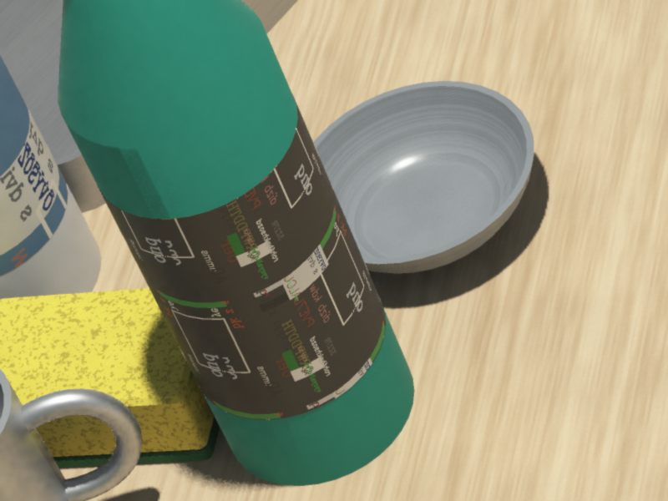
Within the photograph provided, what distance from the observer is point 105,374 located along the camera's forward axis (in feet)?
3.646

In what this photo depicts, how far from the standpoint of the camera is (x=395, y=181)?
1.187 m

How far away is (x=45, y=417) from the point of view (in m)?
1.064

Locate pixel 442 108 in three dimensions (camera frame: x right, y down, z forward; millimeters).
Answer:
(45, -58, 1186)

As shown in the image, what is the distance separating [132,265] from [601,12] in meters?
0.227

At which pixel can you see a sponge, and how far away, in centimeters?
(110,362), 111.5 centimeters

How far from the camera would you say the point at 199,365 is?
3.476 feet

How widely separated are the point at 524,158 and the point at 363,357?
0.423 ft

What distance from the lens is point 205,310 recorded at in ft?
3.364

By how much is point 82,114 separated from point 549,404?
225mm

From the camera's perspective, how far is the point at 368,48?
1.256 m

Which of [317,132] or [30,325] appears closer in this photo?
[30,325]

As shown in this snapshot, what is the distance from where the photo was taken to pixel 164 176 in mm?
976

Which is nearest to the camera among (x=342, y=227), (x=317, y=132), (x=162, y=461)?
(x=342, y=227)

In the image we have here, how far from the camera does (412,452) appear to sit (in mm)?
1088

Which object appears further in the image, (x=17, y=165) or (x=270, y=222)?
(x=17, y=165)

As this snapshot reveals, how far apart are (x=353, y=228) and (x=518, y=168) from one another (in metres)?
0.073

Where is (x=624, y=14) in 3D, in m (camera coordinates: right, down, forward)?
(0.123, -0.100, 1.222)

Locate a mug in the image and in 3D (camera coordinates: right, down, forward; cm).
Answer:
(36, 461), at (-11.1, 7.8, 107.1)
